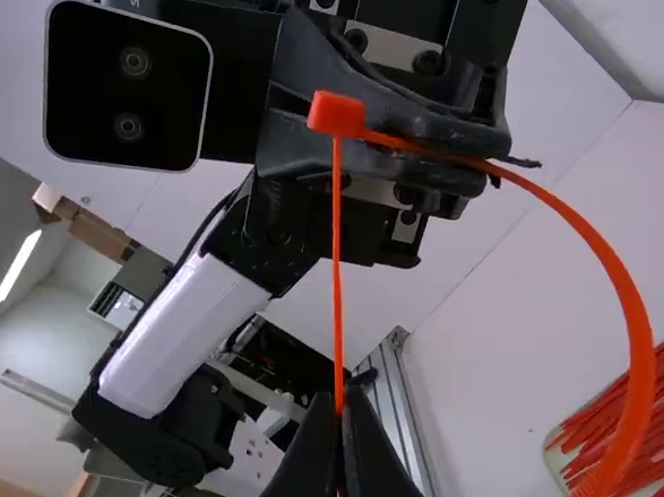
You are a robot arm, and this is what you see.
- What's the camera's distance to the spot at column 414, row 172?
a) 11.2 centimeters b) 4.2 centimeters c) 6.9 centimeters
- c
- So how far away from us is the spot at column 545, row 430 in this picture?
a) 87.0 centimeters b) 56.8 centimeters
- b
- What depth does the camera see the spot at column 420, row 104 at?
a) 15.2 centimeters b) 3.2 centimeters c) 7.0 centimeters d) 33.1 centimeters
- c
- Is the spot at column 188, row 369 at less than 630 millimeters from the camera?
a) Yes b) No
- a
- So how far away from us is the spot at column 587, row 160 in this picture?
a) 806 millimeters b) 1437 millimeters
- a
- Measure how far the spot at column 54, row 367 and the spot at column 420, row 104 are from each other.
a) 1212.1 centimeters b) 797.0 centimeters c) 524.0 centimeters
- c
